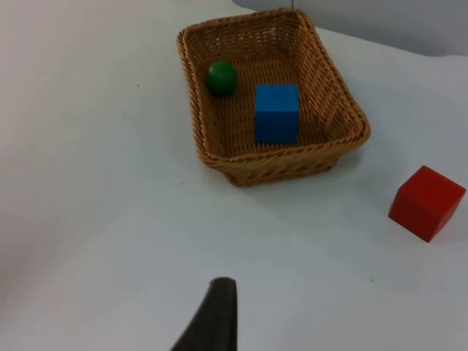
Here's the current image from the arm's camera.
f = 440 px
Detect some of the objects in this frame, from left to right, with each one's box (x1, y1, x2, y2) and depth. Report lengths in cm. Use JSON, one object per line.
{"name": "brown wicker basket", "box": [177, 9, 370, 186], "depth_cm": 67.5}
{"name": "green ball", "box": [205, 61, 238, 97], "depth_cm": 58.6}
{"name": "blue cube", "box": [255, 84, 299, 144], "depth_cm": 51.6}
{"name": "red cube", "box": [389, 166, 466, 242], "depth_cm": 44.4}

